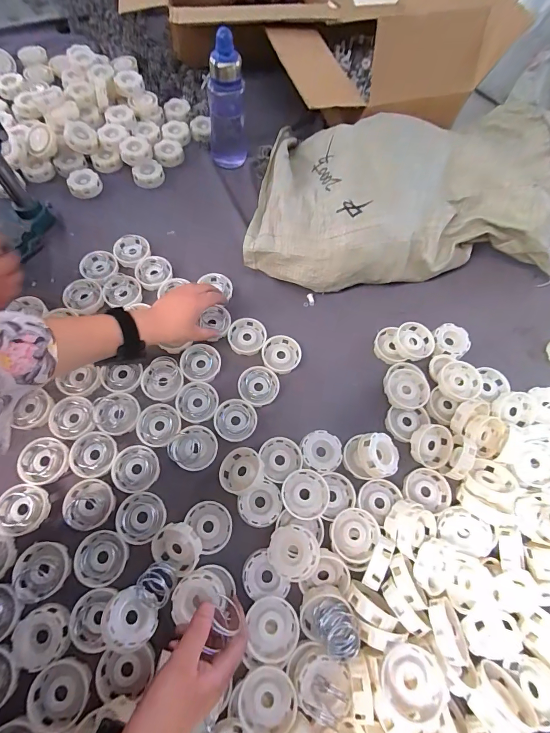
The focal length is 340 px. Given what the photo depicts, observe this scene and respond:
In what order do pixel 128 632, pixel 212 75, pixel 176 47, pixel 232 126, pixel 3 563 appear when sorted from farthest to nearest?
pixel 176 47 → pixel 232 126 → pixel 212 75 → pixel 3 563 → pixel 128 632

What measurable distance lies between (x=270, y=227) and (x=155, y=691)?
568mm

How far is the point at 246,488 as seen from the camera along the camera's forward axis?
17.10 inches

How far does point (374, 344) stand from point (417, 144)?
0.349 metres

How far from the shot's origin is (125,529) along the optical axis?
421 mm

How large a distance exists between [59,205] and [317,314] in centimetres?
52.1

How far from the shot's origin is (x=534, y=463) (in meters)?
0.488

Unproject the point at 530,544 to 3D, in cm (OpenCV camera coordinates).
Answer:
(31.9, 22.3, 43.4)

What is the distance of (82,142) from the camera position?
0.651 meters

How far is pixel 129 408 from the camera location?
498 millimetres

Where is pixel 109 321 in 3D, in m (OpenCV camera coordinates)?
(-0.196, -0.053, 0.389)

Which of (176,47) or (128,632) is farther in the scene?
(176,47)

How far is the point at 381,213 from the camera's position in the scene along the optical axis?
0.532 metres

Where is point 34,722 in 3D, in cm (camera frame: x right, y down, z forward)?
(-25.6, 37.7, 34.1)

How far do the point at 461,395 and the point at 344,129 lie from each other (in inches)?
19.69

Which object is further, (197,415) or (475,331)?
(475,331)

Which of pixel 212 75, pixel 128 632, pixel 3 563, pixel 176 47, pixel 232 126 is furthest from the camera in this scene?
pixel 176 47

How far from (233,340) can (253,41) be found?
645 mm

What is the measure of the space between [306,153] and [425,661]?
2.546 ft

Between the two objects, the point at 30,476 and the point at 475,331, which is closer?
the point at 30,476

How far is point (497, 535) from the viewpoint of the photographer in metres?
0.429

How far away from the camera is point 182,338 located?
453mm

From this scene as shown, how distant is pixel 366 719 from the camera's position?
33.7 cm
